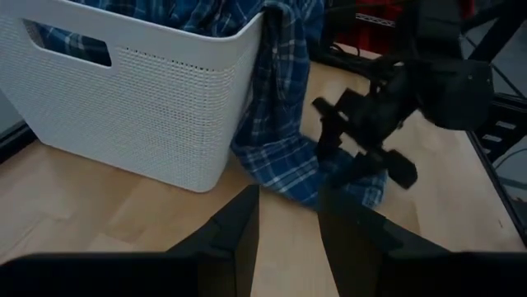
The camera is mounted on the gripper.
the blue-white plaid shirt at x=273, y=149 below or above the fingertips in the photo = above
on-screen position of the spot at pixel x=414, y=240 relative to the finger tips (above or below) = below
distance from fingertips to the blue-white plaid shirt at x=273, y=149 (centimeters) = 25.4
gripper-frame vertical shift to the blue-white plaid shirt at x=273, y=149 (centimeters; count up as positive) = -6.7
